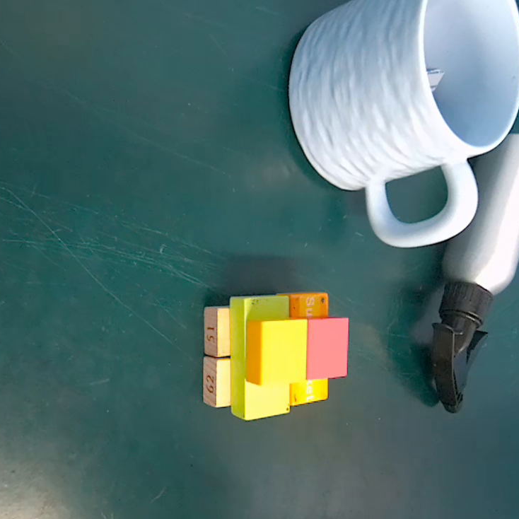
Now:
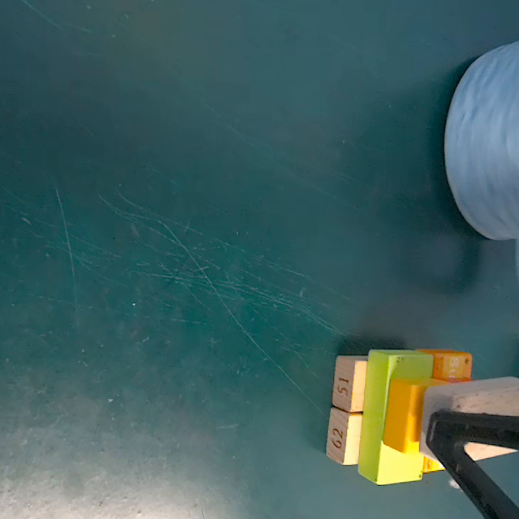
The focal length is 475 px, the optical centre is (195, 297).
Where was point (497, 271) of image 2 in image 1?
[356, 219]
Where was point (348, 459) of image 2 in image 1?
[220, 401]
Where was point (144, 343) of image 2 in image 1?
[0, 307]
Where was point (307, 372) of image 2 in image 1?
[176, 324]
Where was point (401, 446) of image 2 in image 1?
[259, 381]
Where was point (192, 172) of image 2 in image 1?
[34, 139]
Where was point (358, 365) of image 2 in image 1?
[221, 313]
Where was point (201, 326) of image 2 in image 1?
[59, 287]
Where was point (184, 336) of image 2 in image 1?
[42, 298]
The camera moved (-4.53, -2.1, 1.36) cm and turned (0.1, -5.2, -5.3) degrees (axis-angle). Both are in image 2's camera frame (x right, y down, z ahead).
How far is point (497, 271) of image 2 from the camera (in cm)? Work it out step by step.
Same point in image 1: (356, 219)
Lens distortion: small
Corrected for the turn = (356, 219) rotated by (-0.1, 5.2, 5.3) degrees = (412, 235)
Shift in x = 412 - 497 = -85 px
Pixels from centre = 412 - 195 = 217 px
Depth = (focal length * move right - pixels from centre * move ahead) / shift = (475 * (-4.53) - 217 * 1.36) / (-85) = (-2151.75 - 295.12) / (-85) = -2446.87 / (-85) = 28.8 cm
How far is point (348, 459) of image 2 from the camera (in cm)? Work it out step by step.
Same point in image 1: (220, 401)
Lens distortion: small, but non-square pixels can throw off triangulation
Estimated depth: about 24.1 cm
